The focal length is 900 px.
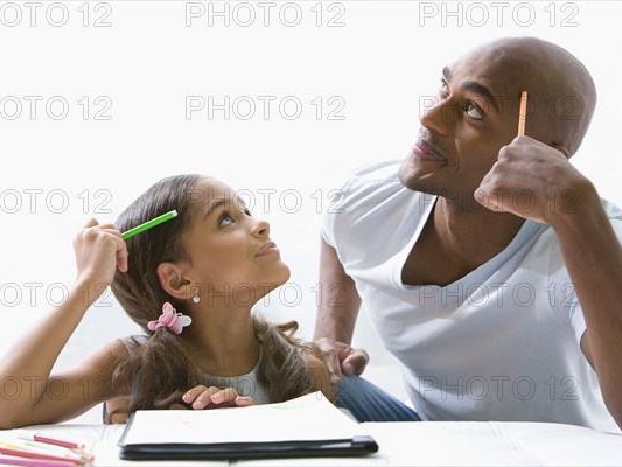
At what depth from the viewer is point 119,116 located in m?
1.84

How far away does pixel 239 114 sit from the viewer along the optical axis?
1.90 m

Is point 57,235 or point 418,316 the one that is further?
point 57,235

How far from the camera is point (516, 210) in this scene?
3.94ft

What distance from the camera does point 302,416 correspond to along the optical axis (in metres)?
1.04

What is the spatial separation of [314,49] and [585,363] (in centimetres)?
87

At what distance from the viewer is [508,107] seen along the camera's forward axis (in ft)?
4.63

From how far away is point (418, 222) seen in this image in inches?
61.9

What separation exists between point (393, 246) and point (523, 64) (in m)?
0.37

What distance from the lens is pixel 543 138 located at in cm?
145

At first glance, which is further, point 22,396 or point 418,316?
point 418,316

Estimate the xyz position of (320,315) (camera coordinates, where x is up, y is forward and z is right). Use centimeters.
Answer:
(-15, 165, 2)

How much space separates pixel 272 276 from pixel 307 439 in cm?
39

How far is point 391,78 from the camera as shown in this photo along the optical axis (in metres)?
1.93

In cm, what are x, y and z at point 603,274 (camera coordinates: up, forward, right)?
(-5, 113, 37)

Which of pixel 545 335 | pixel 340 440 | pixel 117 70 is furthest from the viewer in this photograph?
pixel 117 70

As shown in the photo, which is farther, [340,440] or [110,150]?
[110,150]

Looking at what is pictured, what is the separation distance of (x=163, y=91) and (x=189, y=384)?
0.80 m

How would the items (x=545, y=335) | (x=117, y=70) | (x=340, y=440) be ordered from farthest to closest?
(x=117, y=70) → (x=545, y=335) → (x=340, y=440)

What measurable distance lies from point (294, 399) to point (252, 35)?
0.98 metres

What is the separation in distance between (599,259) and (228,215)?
0.52m

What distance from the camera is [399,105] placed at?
194cm

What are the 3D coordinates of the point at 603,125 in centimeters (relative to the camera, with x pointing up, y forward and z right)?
(24, 202, 65)
